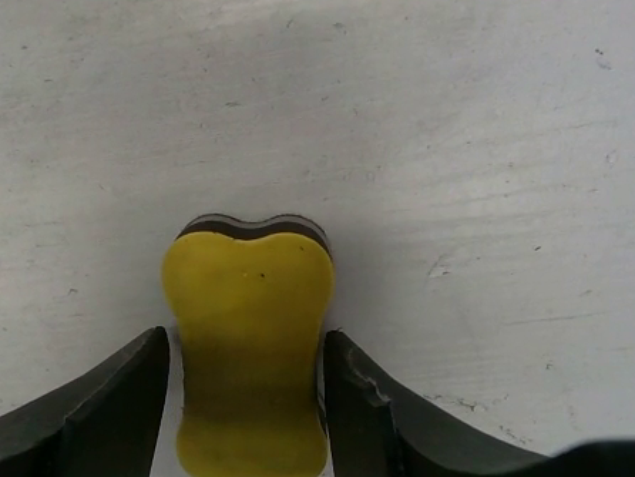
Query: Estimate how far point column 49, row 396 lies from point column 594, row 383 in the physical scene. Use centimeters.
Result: 14.4 centimetres.
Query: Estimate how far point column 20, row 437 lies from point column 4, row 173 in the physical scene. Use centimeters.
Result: 8.6 centimetres.
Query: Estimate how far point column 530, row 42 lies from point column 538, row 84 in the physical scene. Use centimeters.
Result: 1.0 centimetres.
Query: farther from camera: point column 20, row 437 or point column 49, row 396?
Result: Point column 49, row 396.
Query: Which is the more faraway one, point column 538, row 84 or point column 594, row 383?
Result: Point column 594, row 383.
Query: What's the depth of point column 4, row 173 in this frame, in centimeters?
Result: 13.5 centimetres.
